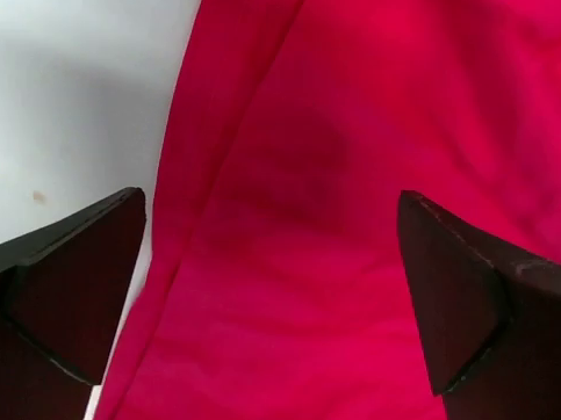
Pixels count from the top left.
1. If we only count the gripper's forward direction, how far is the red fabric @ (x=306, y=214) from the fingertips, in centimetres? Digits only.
2.8
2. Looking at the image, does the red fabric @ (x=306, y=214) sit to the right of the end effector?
yes
